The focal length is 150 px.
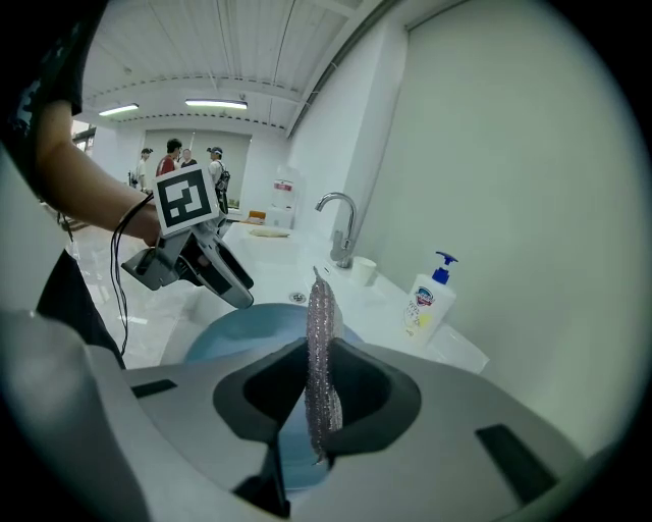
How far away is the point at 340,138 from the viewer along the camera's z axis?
2.656ft

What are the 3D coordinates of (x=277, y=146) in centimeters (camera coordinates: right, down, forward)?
(-118.3, -299.1, 338.3)

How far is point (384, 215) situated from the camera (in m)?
0.674

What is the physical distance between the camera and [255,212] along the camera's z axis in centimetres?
319.0

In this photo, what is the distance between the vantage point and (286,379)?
78 mm

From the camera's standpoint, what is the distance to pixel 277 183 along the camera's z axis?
1.502 meters

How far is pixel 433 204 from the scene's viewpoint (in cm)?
45.6

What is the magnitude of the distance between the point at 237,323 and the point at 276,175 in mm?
1685

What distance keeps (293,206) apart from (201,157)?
3757 mm

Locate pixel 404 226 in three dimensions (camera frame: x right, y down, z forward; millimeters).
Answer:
(327, -137, 566)

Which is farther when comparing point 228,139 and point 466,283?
point 228,139

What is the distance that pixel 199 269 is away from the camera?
0.159 m

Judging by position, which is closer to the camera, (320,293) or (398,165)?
(320,293)

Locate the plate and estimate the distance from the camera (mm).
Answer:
(229, 331), 197 mm

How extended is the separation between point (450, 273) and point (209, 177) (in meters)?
0.584

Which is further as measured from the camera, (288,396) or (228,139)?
(228,139)

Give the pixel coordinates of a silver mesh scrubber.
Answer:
(319, 346)

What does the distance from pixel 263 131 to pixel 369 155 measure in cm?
415.3

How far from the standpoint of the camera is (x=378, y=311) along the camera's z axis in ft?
1.267
